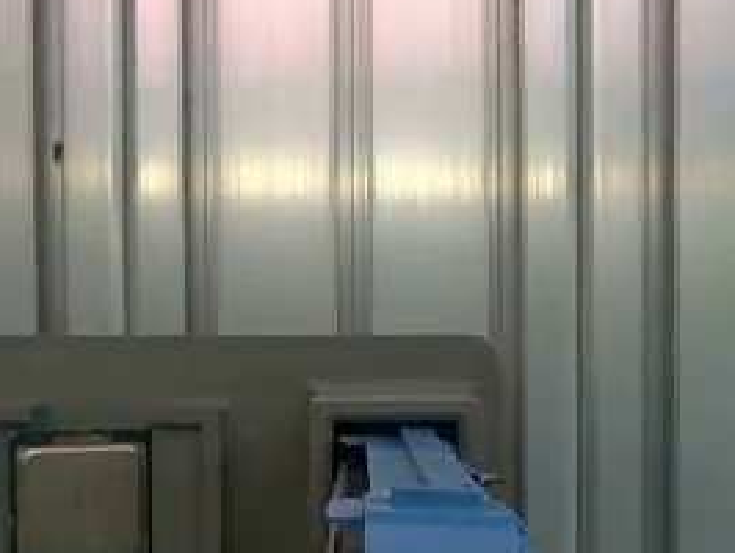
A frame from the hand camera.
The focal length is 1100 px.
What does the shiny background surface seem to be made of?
Metal

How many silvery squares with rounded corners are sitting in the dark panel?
Just one

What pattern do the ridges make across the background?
Stripes

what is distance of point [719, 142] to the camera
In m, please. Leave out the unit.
0.292

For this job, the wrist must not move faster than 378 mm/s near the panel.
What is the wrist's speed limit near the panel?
The wrist's speed limit near the panel is 378 mm/s.

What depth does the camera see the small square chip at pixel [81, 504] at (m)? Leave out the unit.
0.269

